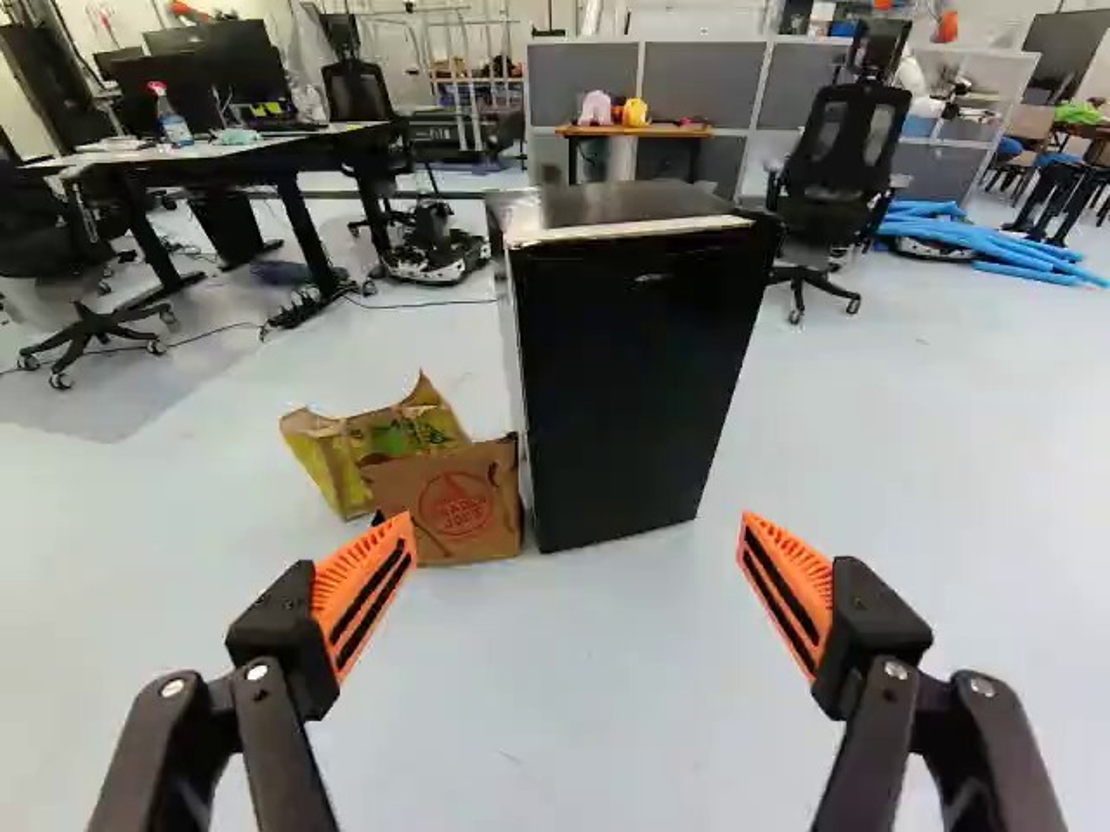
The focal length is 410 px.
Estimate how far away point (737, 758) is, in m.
0.77
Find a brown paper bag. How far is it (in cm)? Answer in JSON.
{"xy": [444, 505], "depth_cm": 100.1}
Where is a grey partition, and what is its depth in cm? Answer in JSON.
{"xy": [705, 80], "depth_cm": 273.8}
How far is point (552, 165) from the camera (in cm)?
330.5
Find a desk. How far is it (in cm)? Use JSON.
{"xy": [262, 151], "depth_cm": 159.6}
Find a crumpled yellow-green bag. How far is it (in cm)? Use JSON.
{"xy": [330, 458], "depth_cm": 113.6}
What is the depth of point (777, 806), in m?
0.71
